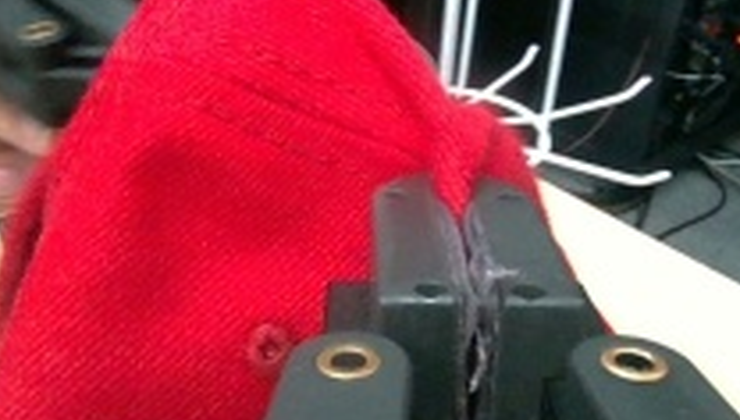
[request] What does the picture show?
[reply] A black gripper is pinching a piece of red fabric that looks like a cap, with a white wire rack and a pale surface behind it.
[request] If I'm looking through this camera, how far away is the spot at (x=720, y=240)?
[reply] Roughly 6.0 feet.
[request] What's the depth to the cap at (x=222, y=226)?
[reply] Roughly 0.4 feet.
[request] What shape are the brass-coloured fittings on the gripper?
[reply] Round, like rings
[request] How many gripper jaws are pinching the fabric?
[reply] Two jaws are pinching the fabric.
